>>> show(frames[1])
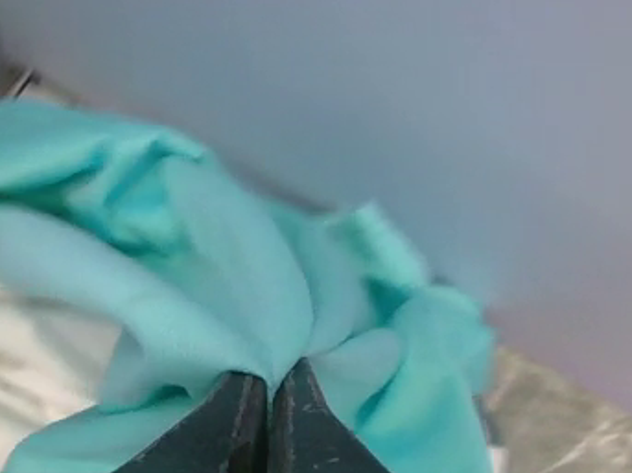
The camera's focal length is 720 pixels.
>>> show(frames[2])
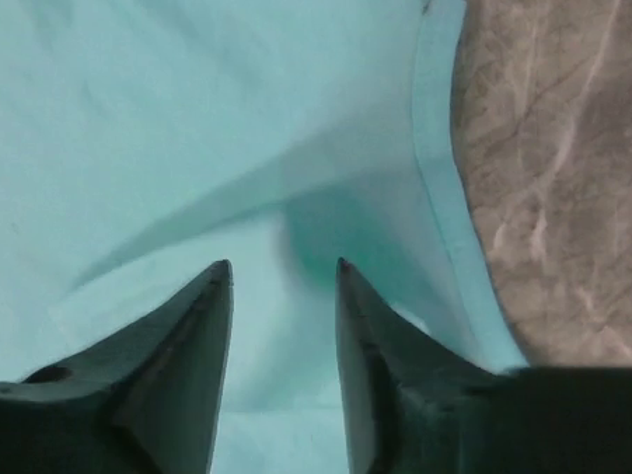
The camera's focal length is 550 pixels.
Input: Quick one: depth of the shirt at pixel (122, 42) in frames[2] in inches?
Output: about 9.6 inches
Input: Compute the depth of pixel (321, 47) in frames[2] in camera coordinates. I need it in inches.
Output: about 9.0 inches
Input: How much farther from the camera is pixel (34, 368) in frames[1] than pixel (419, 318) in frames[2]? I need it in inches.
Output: 1.9 inches
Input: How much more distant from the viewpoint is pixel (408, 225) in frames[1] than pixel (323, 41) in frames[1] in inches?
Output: about 3.8 inches
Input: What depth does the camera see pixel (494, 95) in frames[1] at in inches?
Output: about 12.1 inches
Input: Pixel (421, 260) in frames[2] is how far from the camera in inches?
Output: about 9.6 inches
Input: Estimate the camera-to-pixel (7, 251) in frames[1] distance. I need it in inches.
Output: about 11.4 inches
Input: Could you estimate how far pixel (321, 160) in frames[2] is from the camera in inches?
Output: about 9.5 inches
